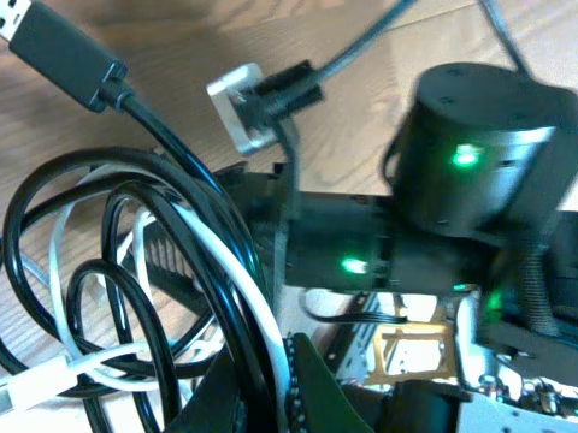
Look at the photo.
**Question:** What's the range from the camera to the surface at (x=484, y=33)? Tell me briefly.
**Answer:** 68.1 cm from the camera.

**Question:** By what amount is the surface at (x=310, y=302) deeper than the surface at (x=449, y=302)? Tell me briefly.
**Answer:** The surface at (x=310, y=302) sits 25.9 cm further back.

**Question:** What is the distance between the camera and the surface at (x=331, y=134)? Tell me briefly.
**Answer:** I'd estimate 54.1 cm.

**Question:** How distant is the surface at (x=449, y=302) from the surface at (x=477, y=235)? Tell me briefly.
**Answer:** ~5.1 cm

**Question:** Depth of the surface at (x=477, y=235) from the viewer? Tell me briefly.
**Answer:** Maybe 18.1 cm.

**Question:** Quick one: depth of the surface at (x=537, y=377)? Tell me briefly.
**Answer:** Roughly 18.9 cm.

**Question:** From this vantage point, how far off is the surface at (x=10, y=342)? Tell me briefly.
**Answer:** It's 20.2 cm away.

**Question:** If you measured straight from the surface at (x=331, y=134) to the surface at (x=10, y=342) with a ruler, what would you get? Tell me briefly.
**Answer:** About 43.8 cm.

